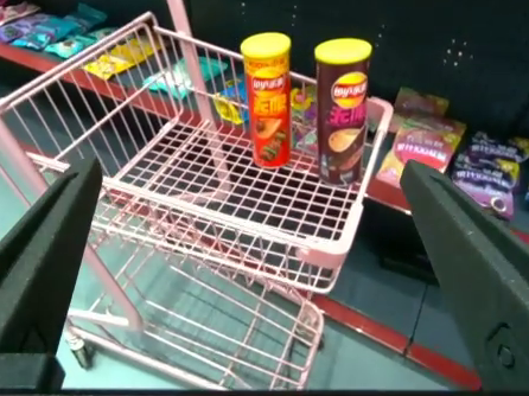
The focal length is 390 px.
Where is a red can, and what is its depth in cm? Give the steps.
Position in the image: (269, 100)
Edge pixels: (265, 32), (265, 167)
Apparent size = 167 - 32 = 135 px
Physical size ~ 21.0 cm
Distance = focal length * physical size / apparent size = 390 * 21.0 / 135 = 60.7 cm
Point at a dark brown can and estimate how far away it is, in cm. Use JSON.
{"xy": [342, 104], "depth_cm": 50.9}
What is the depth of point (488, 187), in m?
0.720
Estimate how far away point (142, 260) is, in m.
1.217
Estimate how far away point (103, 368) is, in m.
1.022
